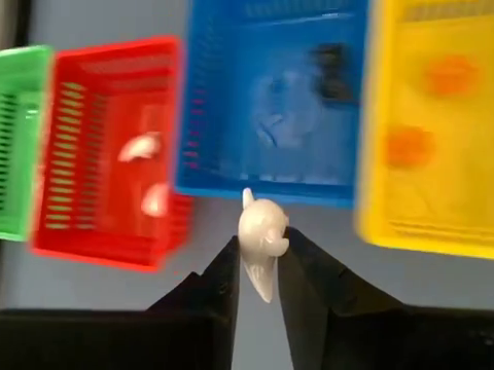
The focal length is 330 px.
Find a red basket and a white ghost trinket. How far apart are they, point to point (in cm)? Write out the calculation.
Red basket: at (108, 144), depth ≈ 29.4 cm
White ghost trinket: at (261, 238), depth ≈ 10.8 cm
Gap across the image ≈ 12.8 cm
Depth gap = 29.4 - 10.8 = 18.6 cm
Distance = √(gap across the image² + depth gap²) = √(12.8² + 18.6²) = 22.6 cm
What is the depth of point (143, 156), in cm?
27.4
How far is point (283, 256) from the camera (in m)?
0.09
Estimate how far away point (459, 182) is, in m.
0.20
